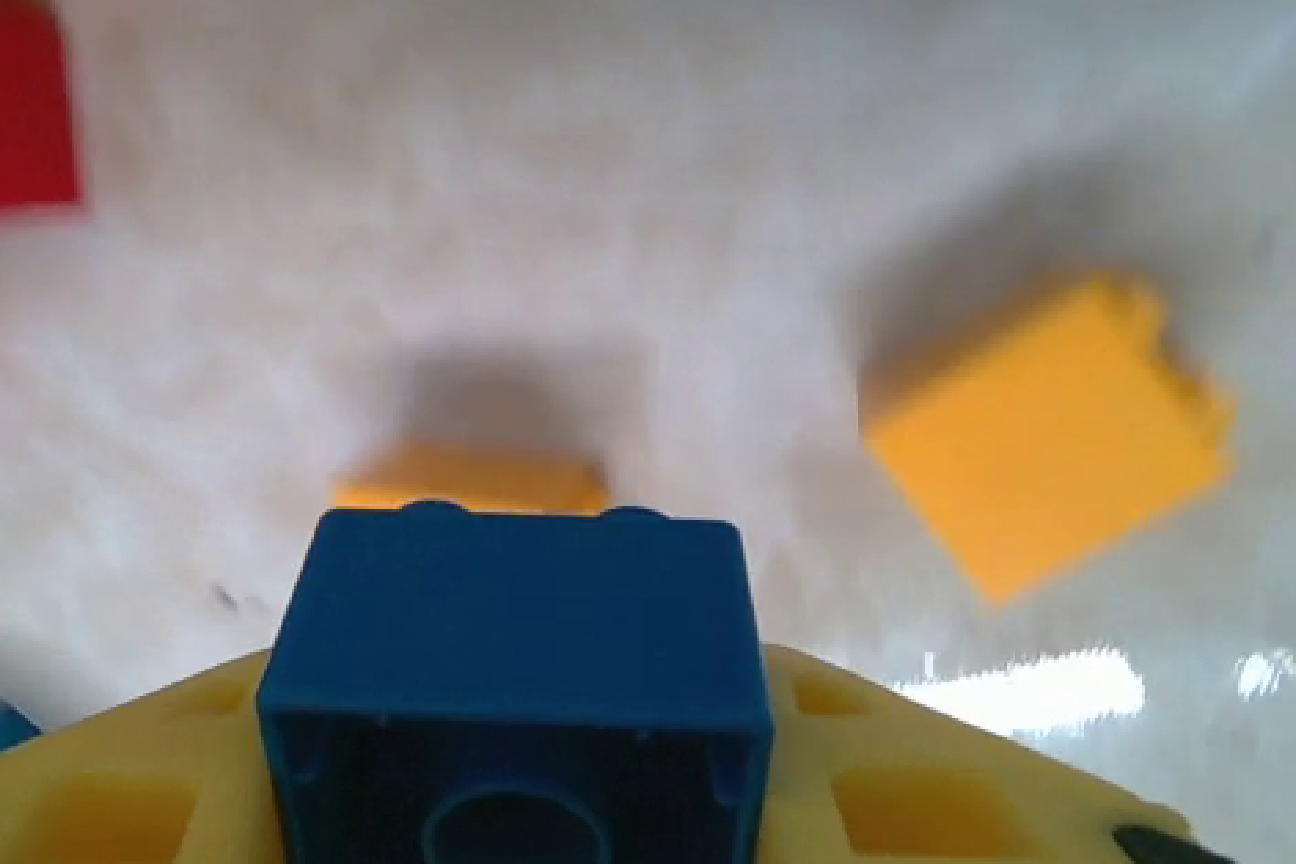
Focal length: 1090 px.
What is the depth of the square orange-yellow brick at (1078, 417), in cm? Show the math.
Physical span ≈ 3.9 cm
Edge pixels: (918, 507), (1170, 366)
Span in the image = √((1170 − 918)² + (507 − 366)²) = 289 px
Distance from the camera = focal length × physical span ÷ span in the image = 1090 × 3.9 ÷ 289 = 14.7 cm
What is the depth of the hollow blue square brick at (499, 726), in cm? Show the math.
Physical span ≈ 3.0 cm
Edge pixels: (262, 726), (771, 726)
Span in the image = 771 − 262 = 509 px
Distance from the camera = focal length × physical span ÷ span in the image = 1090 × 3.0 ÷ 509 = 6.4 cm
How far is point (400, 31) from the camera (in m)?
0.203
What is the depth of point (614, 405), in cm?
20.1
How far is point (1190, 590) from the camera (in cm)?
17.6
